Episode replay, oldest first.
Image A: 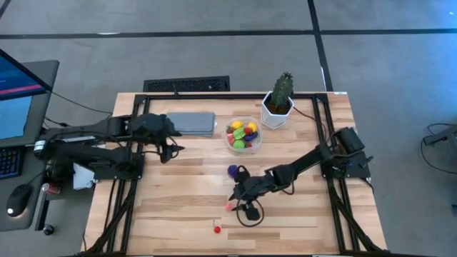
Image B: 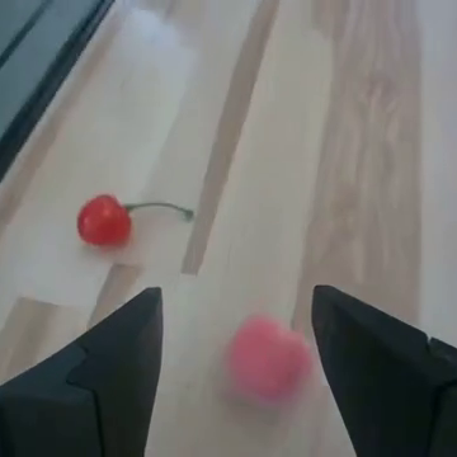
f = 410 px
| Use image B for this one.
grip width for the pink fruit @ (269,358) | 3 cm |
